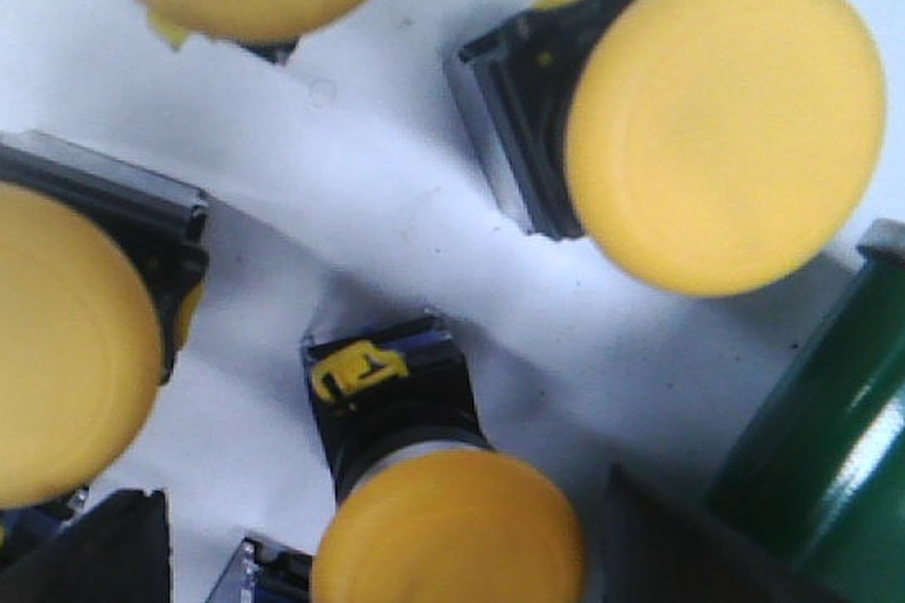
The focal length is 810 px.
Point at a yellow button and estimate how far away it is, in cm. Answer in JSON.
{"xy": [724, 136], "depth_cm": 9.4}
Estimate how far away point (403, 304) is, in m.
0.17
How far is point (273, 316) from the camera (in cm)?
17.1
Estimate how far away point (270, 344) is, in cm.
17.2
